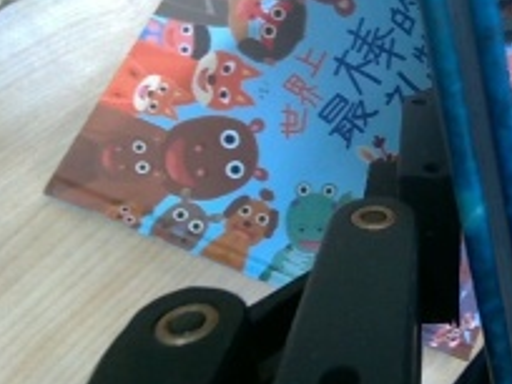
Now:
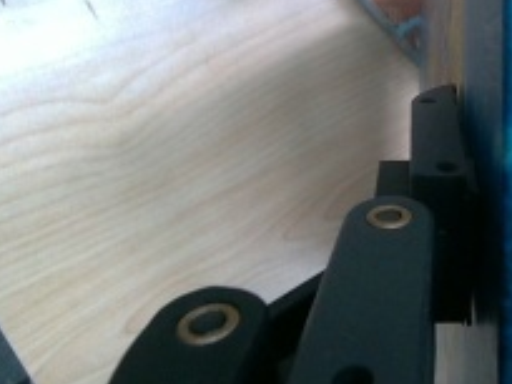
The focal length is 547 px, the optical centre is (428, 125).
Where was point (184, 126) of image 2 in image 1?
out of view
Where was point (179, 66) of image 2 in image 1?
out of view
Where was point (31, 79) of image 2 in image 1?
out of view
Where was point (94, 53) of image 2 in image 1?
out of view
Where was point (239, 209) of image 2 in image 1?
out of view
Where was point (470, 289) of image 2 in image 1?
on the gripper
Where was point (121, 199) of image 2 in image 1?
out of view
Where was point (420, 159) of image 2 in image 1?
on the gripper
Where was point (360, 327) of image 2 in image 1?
on the gripper
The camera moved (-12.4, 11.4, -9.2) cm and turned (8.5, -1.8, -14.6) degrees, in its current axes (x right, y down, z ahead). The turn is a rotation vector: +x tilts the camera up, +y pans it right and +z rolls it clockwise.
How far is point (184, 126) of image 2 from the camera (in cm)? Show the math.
Same point in image 1: out of view, so can't triangulate
Depth ≈ 31.4 cm
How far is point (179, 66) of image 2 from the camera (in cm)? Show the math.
Same point in image 1: out of view, so can't triangulate
Depth ≈ 31.3 cm
